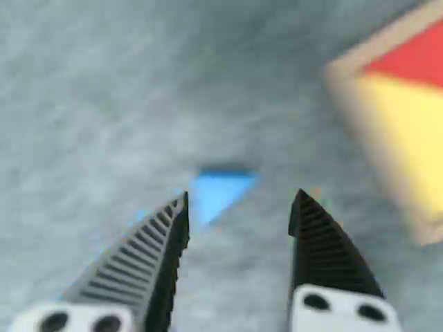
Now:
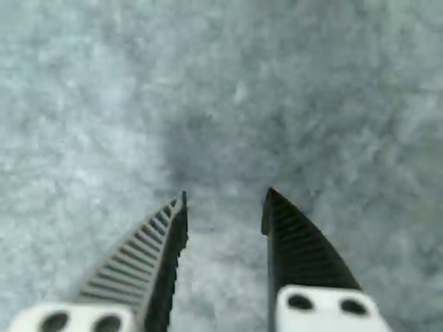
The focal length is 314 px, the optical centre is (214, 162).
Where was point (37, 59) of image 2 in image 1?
[48, 123]
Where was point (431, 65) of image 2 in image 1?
[294, 78]
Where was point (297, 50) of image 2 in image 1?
[206, 87]
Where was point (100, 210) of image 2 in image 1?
[109, 208]
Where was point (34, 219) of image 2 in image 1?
[69, 221]
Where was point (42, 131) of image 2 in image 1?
[61, 165]
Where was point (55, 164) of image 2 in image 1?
[74, 184]
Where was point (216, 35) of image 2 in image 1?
[153, 88]
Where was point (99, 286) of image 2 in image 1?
on the gripper
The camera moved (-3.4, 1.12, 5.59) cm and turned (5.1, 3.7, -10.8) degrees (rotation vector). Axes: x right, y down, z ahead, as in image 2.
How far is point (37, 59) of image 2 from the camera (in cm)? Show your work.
In image 1: (48, 123)
Lens distortion: small
Without the rotation = (48, 123) rotated by (-5.1, -3.7, 10.8) degrees = (31, 117)
Shift in y = 117 - 59 = 58 px
Pixels from centre = 117 - 162 = -45 px
Depth = (focal length × move down - pixels from centre × move ahead) / shift = (314 × 1.12 - (-45) × 5.59) / 58 = (351.68 - (-251.55)) / 58 = 603.23 / 58 = 10.4 cm
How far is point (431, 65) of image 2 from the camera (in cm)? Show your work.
In image 1: (294, 78)
Lens distortion: small
Without the rotation = (294, 78) rotated by (-5.1, -3.7, 10.8) degrees = (283, 122)
Shift in x = 283 - 431 = -148 px
Pixels from centre = 283 - 214 = 69 px
Depth = (focal length × move right - pixels from centre × move ahead) / shift = (314 × (-3.4) - 69 × 5.59) / (-148) = (-1067.6 - 385.71) / (-148) = -1453.31 / (-148) = 9.8 cm
